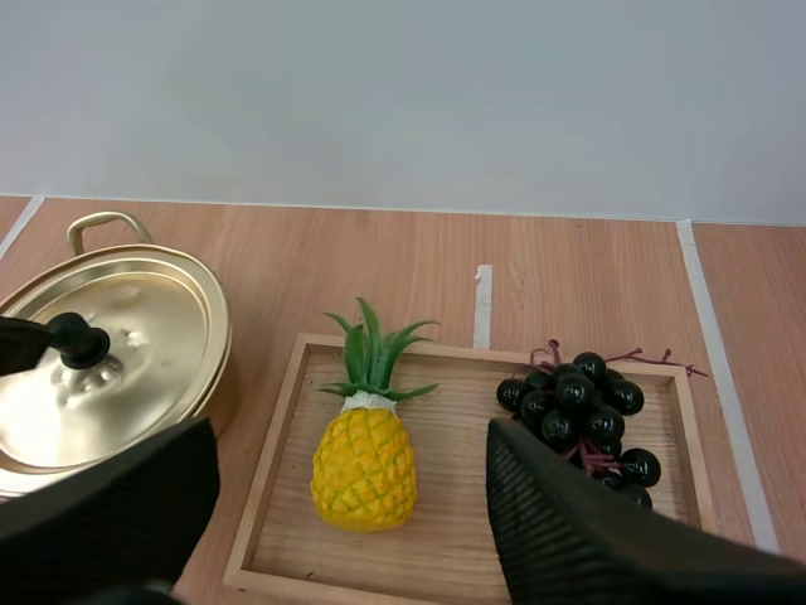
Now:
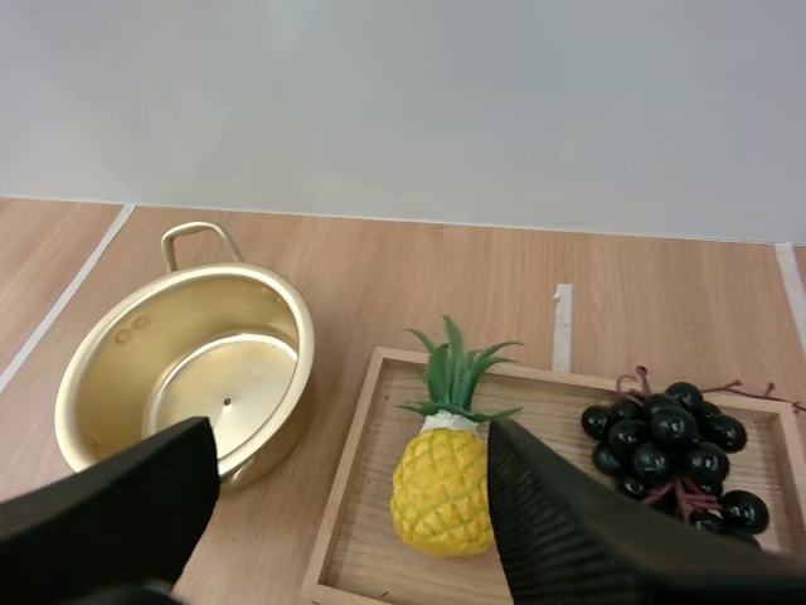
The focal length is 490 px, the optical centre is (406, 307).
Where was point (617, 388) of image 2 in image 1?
[531, 362]
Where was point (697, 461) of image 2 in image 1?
[596, 424]
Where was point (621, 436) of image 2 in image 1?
[531, 406]
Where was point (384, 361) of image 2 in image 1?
[307, 346]
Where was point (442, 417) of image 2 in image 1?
[360, 397]
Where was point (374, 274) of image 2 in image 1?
[299, 261]
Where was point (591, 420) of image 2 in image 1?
[505, 393]
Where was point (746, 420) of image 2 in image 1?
[646, 384]
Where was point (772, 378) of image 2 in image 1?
[671, 344]
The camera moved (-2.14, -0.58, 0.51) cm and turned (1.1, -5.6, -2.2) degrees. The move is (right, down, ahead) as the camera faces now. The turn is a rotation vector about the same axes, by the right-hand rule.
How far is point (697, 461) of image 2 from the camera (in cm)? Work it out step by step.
Same point in image 1: (596, 424)
Lens distortion: small
Corrected for the turn = (596, 424) rotated by (-1.1, 5.6, 2.2) degrees = (649, 448)
Parallax in x = 649 - 697 = -48 px
Pixels from centre = 649 - 406 = 243 px
Depth = (focal length * move right - pixels from centre * move ahead) / parallax = (490 * (-2.14) - 243 * 0.51) / (-48) = (-1048.6 - 123.93) / (-48) = -1172.53 / (-48) = 24.4 cm
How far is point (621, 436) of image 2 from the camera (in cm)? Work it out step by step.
Same point in image 1: (531, 406)
Lens distortion: small
Corrected for the turn = (531, 406) rotated by (-1.1, 5.6, 2.2) degrees = (580, 425)
Parallax in x = 580 - 621 = -41 px
Pixels from centre = 580 - 406 = 174 px
Depth = (focal length * move right - pixels from centre * move ahead) / parallax = (490 * (-2.14) - 174 * 0.51) / (-41) = (-1048.6 - 88.74) / (-41) = -1137.34 / (-41) = 27.7 cm
